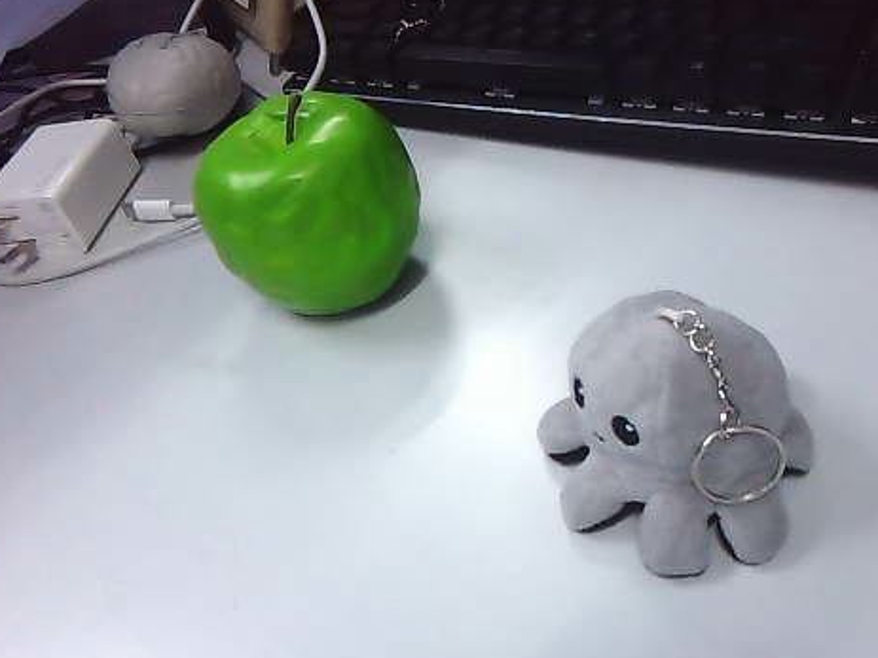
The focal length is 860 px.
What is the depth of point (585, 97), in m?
0.387
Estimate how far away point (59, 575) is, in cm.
27.6
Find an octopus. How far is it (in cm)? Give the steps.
Pixel: (672, 429)
Edges: (637, 533), (735, 317)
Apparent span = sqrt((735 - 637)^2 + (533 - 317)^2) = 237 px
True span: about 6.7 cm
Depth = focal length * true span / apparent span = 860 * 6.7 / 237 = 24.3 cm
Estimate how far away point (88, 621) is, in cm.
26.3
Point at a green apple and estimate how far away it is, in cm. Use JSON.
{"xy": [310, 203], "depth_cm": 29.9}
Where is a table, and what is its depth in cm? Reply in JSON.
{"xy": [232, 554], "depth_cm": 27.2}
